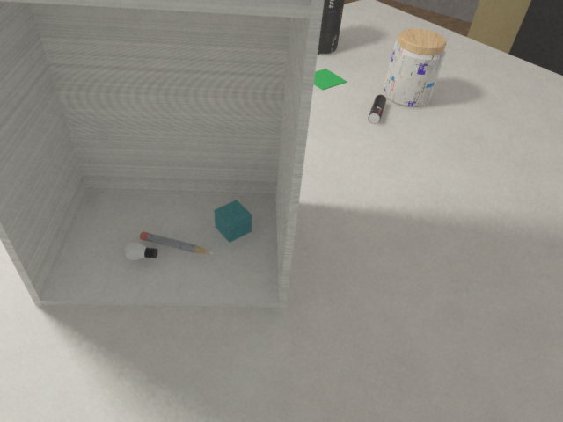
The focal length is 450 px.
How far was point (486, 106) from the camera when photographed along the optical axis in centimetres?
84.8

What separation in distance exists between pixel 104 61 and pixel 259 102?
0.554ft

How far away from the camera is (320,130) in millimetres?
751

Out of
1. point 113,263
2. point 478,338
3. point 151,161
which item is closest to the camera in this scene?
point 478,338

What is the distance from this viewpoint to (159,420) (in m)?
0.394

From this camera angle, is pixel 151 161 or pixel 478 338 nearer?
pixel 478 338

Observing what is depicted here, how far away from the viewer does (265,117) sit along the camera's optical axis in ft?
1.705

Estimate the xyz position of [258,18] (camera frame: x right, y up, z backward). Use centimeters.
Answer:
(-2.3, 19.0, -44.3)

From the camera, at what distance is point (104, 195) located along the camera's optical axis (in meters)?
0.588

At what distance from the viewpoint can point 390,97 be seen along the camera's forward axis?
0.830 m

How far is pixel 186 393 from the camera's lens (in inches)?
16.24

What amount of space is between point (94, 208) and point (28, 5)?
24.1cm

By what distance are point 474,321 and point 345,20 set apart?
876 mm

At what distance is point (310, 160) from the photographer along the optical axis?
0.688 metres

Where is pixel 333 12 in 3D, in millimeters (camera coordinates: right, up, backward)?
(106, 401, -905)

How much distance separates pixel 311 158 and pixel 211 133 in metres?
0.206

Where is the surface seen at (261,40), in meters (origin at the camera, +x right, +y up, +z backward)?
(-0.020, 0.175, -0.457)

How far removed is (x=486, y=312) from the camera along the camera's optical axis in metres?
0.501

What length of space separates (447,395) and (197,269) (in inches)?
11.36

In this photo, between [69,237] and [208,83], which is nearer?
[208,83]

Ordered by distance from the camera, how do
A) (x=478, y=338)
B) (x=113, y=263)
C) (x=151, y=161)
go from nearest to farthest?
(x=478, y=338) → (x=113, y=263) → (x=151, y=161)

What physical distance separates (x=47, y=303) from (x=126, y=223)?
129 millimetres

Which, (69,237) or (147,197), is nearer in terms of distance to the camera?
(69,237)
